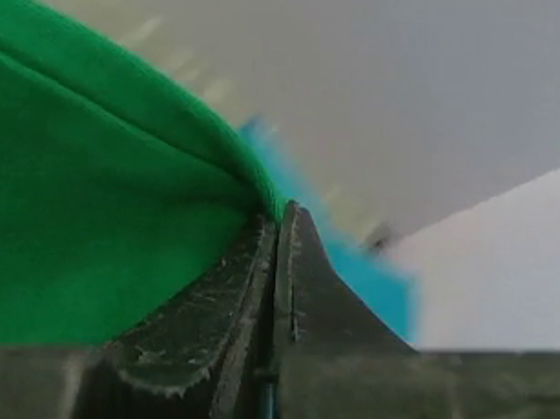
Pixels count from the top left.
distance camera to the surface at column 424, row 153: 29 inches
the surface at column 143, row 135 depth from viewpoint: 7 inches
spatial distance the surface at column 424, row 153 to the surface at column 214, row 275: 25 inches
